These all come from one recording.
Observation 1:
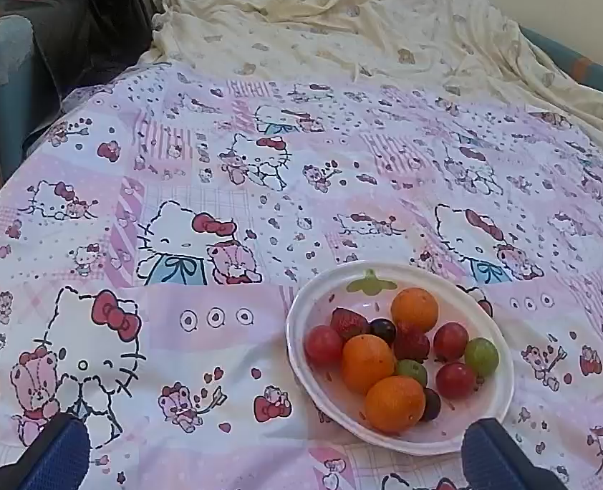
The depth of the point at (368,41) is 50.0 inches.
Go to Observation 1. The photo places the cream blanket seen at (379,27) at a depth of 50.5 inches.
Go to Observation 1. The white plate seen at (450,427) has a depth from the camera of 12.0 inches.
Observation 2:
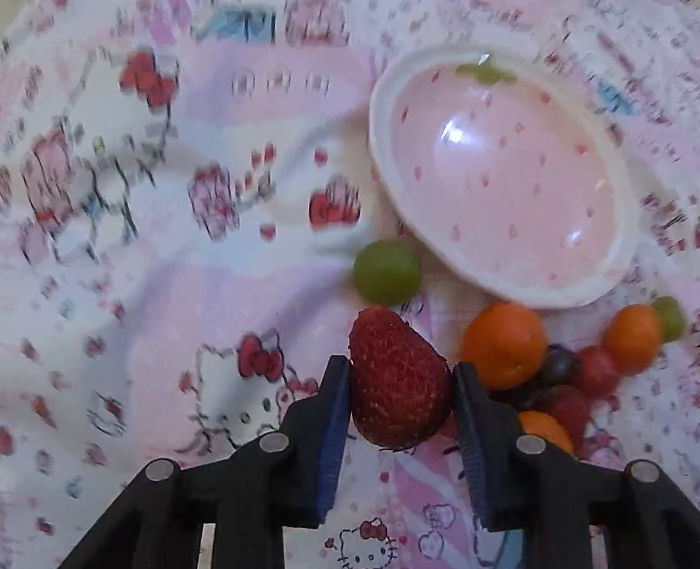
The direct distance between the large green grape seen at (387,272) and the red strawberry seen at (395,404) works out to 3.1 inches.
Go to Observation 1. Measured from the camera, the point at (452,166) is 24.6 inches away.
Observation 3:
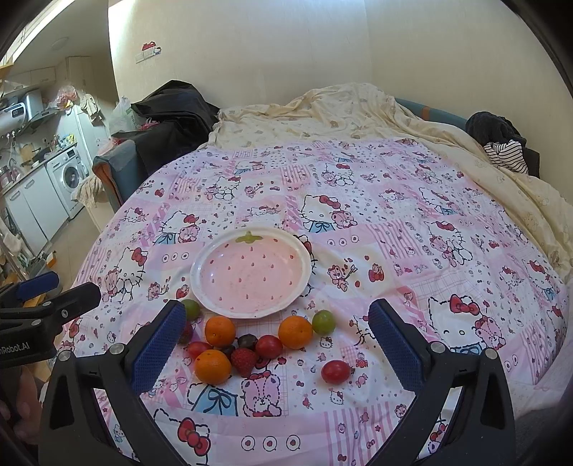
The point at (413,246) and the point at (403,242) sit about 0.8 inches from each other.
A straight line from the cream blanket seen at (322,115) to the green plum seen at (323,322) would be 50.9 inches long.
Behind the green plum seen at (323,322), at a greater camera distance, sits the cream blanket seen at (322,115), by 36.8 inches.
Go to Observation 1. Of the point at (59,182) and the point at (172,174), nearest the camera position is the point at (59,182).
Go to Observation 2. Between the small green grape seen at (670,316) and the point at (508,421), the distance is 7.9 inches.
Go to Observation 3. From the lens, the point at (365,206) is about 18.1 inches away.
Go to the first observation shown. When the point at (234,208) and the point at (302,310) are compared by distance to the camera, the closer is the point at (302,310).
